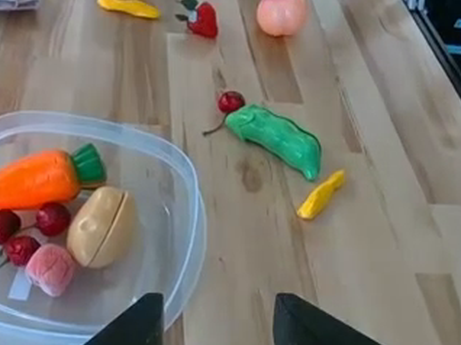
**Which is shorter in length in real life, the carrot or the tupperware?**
the carrot

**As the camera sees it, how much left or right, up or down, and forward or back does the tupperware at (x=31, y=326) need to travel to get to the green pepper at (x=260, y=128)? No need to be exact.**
6 inches right, then 6 inches up, then 5 inches forward

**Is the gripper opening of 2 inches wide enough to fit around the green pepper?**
yep

